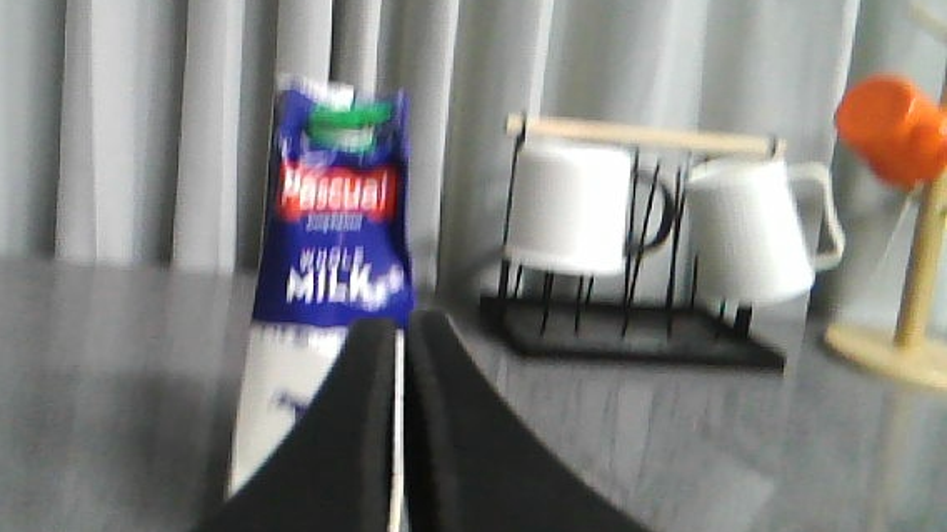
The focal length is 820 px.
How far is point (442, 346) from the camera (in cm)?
10.4
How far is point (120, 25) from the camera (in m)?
0.742
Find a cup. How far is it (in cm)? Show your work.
Pixel: (756, 262)
Edges: (756, 162), (776, 300)
Size in the image = √((776 - 756)² + (300 - 162)²) = 139 px
Real size ≈ 10.8 cm
Distance from the camera = focal length · real size / size in the image = 820 · 10.8 / 139 = 63.7 cm
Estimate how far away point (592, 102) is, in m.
0.822
